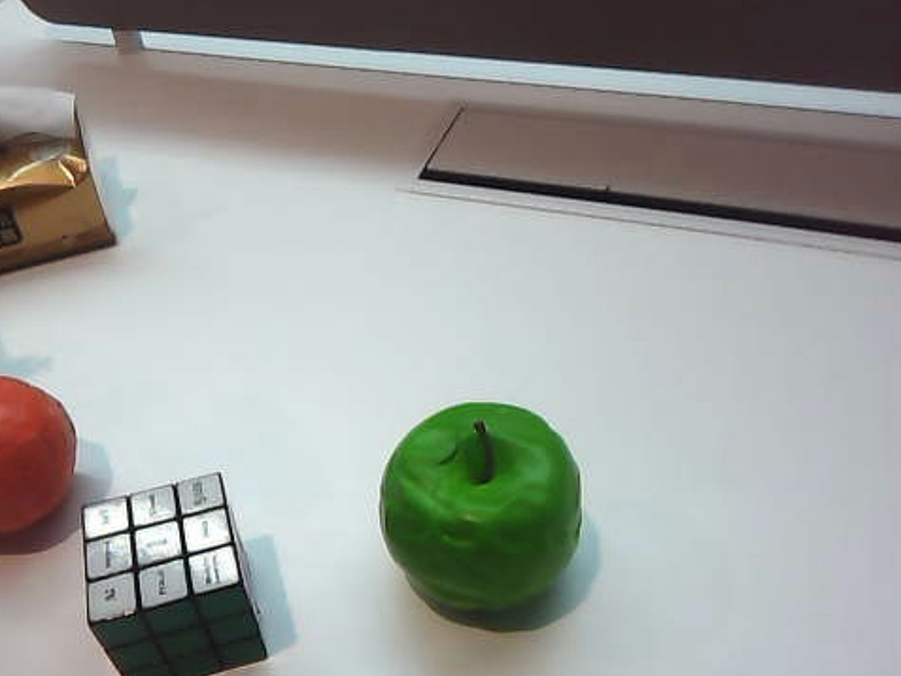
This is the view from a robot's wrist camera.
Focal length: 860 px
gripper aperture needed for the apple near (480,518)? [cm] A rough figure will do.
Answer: 8 cm
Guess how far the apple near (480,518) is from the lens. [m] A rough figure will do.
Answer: 0.31 m
